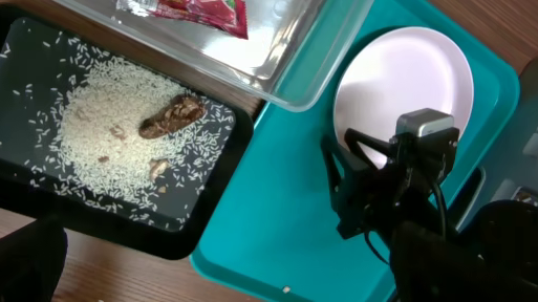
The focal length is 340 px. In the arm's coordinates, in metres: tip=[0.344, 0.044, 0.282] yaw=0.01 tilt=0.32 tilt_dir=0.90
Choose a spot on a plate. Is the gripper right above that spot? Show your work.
Plate: at (407, 76)
Going straight down, the gripper lands at: (174, 91)
Gap right in the image ≈ 0.277 m
Gap up in the image ≈ 0.014 m
Image right, in the arm's axes = (cos(yaw), sin(yaw)) = (cos(0.01), sin(0.01)) = (1.000, 0.010)
Image up, in the arm's axes = (-sin(yaw), cos(yaw)) = (-0.010, 1.000)
Move = gap right * image right + gap up * image up = 0.277 * (1.000, 0.010) + 0.014 * (-0.010, 1.000) = (0.277, 0.017) m
Target = tip + move = (0.344, 0.044) + (0.277, 0.017) = (0.621, 0.061) m
Length of the move = sqrt(0.277^2 + 0.017^2) = 0.278 m
Lined up (within 0.02 m)? 0.278 >= 0.02, so no
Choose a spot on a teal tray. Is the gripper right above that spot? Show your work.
Teal tray: at (272, 247)
Going straight down, the gripper lands at: (174, 91)
Gap right in the image ≈ 0.118 m
Gap up in the image ≈ -0.206 m
Image right, in the arm's axes = (cos(yaw), sin(yaw)) = (cos(0.01), sin(0.01)) = (1.000, 0.010)
Image up, in the arm's axes = (-sin(yaw), cos(yaw)) = (-0.010, 1.000)
Move = gap right * image right + gap up * image up = 0.118 * (1.000, 0.010) + (-0.206) * (-0.010, 1.000) = (0.120, -0.205) m
Target = tip + move = (0.344, 0.044) + (0.120, -0.205) = (0.464, -0.161) m
Length of the move = sqrt(0.120^2 + (-0.205)^2) = 0.238 m
Lined up (within 0.02 m)? 0.238 >= 0.02, so no
